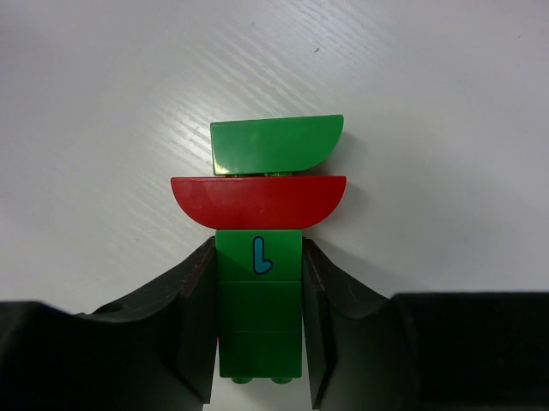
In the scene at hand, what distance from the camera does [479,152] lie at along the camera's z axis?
145mm

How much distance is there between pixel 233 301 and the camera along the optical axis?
0.126m

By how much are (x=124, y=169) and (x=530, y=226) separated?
0.607 ft

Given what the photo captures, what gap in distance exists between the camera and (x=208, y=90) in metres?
0.153

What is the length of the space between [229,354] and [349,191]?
8.4 cm

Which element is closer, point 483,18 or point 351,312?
point 351,312

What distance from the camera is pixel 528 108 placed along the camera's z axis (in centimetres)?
14.1

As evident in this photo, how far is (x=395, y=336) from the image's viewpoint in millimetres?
40

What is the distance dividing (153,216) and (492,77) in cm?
16.3

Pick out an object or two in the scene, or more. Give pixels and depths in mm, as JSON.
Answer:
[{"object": "green brick", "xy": [259, 338], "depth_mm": 129}]

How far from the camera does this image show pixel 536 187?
0.143 m

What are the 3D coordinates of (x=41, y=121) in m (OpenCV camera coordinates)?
(-0.114, -0.041, 0.161)

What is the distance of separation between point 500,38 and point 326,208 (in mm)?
107

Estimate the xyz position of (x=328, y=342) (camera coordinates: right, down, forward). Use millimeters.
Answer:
(11, 28, 70)

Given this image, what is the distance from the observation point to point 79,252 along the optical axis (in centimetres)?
16.4

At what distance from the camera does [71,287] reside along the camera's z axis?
0.543ft

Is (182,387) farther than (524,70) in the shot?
No

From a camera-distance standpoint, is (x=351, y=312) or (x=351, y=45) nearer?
(x=351, y=312)
